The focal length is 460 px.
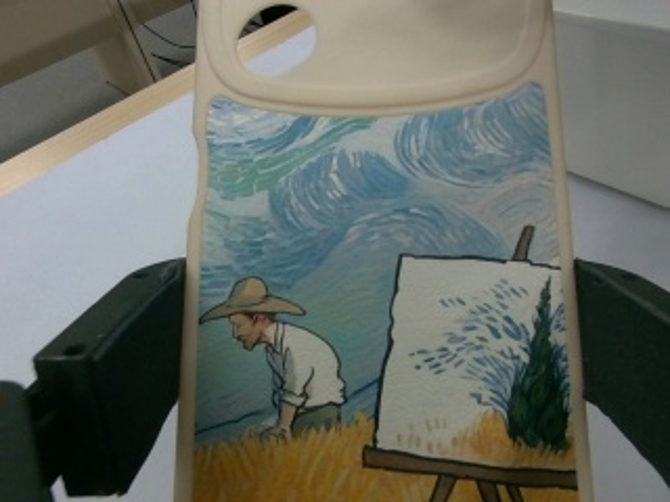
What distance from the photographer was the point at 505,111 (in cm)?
8.4

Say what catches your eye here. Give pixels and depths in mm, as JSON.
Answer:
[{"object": "case", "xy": [377, 260], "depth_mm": 80}]

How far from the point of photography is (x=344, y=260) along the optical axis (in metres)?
0.081

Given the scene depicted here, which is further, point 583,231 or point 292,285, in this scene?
point 583,231

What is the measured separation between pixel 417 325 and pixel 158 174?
0.315m

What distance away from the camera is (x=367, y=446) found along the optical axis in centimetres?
7.4

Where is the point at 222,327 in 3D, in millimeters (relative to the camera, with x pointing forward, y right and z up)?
(81, -20, -14)

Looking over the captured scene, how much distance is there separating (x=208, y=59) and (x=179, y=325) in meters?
0.051

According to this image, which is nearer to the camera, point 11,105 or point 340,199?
point 340,199

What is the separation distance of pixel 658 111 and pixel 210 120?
0.226 metres

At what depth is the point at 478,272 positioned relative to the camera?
0.081 metres

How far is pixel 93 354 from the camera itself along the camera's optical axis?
0.204ft

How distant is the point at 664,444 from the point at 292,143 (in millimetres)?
77

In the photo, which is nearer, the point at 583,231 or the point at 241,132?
the point at 241,132

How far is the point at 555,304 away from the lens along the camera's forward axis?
0.082m

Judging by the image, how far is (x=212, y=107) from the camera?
0.087 meters

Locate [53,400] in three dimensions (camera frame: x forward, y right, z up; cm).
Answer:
(6.3, -3.9, -2.1)

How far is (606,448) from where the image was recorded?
0.584ft
